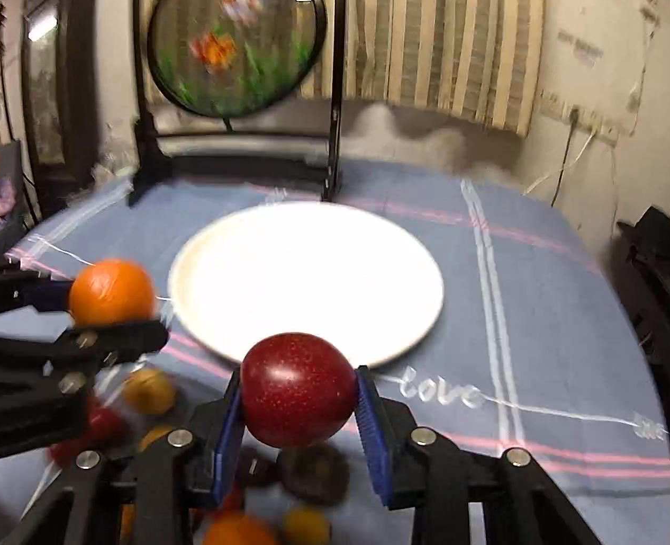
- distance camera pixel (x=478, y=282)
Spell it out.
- thirty-four centimetres
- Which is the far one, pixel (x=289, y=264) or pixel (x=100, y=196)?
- pixel (x=100, y=196)
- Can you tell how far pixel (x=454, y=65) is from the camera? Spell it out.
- seventy-nine centimetres
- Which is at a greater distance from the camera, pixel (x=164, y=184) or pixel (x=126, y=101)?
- pixel (x=126, y=101)
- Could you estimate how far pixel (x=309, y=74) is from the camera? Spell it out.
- thirty-nine centimetres
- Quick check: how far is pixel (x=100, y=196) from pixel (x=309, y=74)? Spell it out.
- forty-three centimetres
